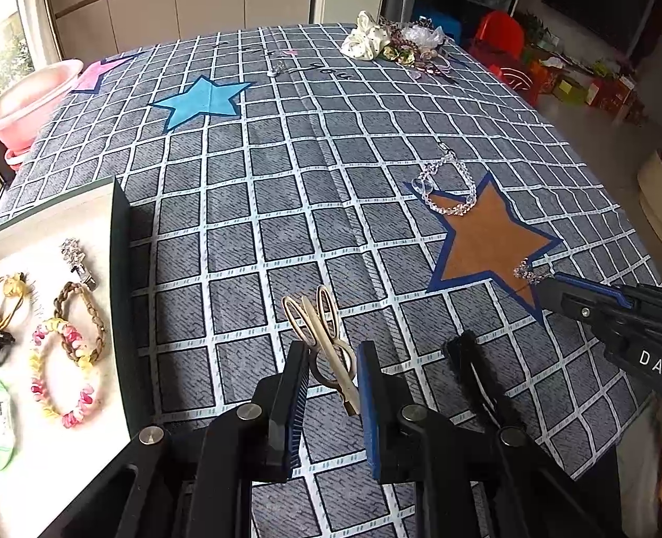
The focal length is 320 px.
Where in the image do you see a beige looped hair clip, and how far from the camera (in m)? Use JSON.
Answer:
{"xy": [317, 325], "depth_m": 0.130}

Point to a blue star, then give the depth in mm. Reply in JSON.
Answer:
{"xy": [202, 102], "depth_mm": 311}

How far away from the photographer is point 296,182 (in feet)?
0.82

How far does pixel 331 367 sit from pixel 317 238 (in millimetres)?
119

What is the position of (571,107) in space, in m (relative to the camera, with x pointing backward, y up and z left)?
(-1.820, 1.317, -1.952)

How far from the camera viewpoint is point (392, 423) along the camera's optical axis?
0.255 ft

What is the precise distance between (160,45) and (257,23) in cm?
90.0

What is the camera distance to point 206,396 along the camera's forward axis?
0.532ft

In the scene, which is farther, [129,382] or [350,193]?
[350,193]

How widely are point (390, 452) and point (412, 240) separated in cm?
18.3

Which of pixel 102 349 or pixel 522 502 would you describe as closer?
pixel 522 502

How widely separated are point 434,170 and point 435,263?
4.11 inches

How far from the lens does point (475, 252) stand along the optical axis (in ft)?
0.77

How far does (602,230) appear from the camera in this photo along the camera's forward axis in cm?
27.3

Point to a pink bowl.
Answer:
(31, 102)

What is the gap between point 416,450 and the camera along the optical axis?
0.228ft

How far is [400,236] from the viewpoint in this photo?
23.4cm

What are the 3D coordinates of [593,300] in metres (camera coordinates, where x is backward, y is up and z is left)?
(-0.128, -0.017, -0.139)

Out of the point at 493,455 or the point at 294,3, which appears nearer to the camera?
the point at 493,455

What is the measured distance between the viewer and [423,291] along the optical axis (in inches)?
8.26
